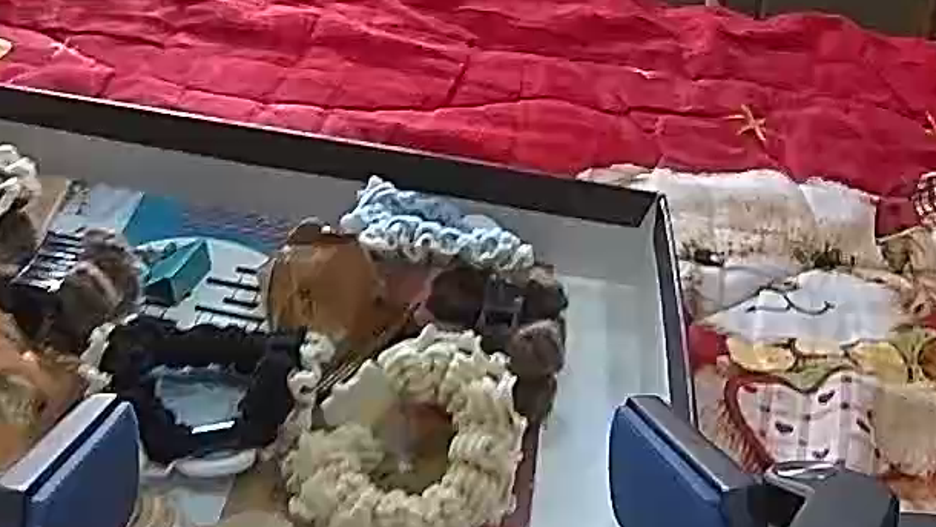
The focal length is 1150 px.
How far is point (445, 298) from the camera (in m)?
0.362
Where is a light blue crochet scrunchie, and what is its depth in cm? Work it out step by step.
Pixel: (415, 228)
Endpoints: (352, 209), (533, 263)
Apparent size = √((533 - 352)² + (263 - 209)²) = 189 px
Real size ≈ 6.4 cm
Distance = focal length × real size / apparent size = 1150 × 6.4 / 189 = 38.9 cm
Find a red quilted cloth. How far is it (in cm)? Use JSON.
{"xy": [815, 109], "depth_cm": 57.9}
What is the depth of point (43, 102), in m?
0.438
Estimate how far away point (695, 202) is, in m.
0.485
